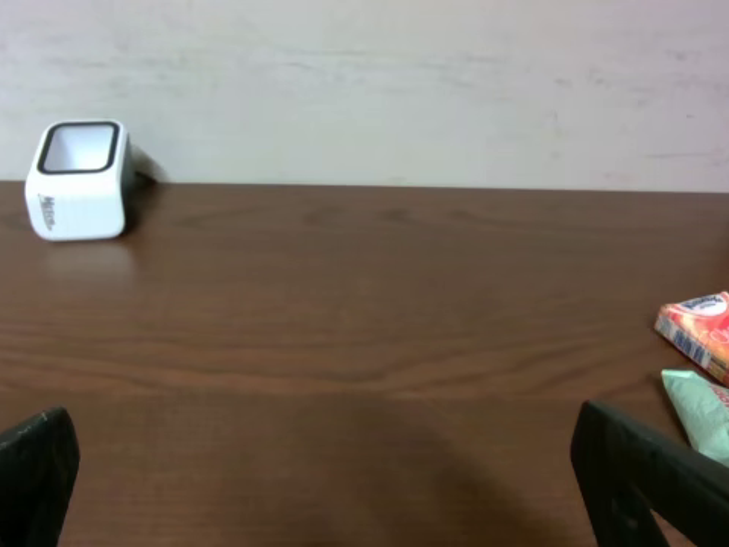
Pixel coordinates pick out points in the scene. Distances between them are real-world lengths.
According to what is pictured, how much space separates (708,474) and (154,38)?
1.930ft

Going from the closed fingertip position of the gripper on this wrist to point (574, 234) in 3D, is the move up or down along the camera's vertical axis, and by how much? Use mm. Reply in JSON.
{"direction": "up", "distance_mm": 75}

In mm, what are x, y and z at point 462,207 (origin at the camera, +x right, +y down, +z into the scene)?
(110, -76, 578)

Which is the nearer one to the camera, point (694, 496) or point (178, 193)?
point (694, 496)

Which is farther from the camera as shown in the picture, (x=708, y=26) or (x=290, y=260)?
(x=708, y=26)

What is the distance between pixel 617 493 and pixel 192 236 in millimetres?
458

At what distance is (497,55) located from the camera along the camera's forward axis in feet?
1.79

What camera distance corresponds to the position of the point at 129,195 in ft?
1.78

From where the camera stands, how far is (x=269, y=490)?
265mm

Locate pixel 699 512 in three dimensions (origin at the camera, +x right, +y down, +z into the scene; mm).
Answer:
(45, 32, 71)

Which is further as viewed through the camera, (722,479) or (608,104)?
(608,104)

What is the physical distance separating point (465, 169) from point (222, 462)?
1.508ft

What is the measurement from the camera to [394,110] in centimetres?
56.9

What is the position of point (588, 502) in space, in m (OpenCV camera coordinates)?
(0.041, 0.043, 0.095)

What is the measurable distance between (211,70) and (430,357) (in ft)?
1.30

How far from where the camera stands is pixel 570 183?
633 mm

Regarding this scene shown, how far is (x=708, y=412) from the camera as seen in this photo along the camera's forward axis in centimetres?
30.5

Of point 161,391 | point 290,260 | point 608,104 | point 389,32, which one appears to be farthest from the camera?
point 608,104

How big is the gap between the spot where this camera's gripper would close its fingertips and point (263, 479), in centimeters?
19.8

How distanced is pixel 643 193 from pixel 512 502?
503 mm

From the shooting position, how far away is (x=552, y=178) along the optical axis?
629 mm

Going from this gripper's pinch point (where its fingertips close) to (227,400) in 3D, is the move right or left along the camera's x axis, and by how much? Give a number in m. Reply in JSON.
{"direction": "left", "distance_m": 0.080}

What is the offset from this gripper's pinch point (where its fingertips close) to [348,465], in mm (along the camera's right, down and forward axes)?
(0, 75, 188)

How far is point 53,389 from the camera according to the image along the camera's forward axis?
30.7 centimetres

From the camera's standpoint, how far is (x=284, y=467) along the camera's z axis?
0.28m

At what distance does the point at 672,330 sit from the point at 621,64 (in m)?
0.33

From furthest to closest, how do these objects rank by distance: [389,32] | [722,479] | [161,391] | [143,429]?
[389,32] > [161,391] > [143,429] > [722,479]
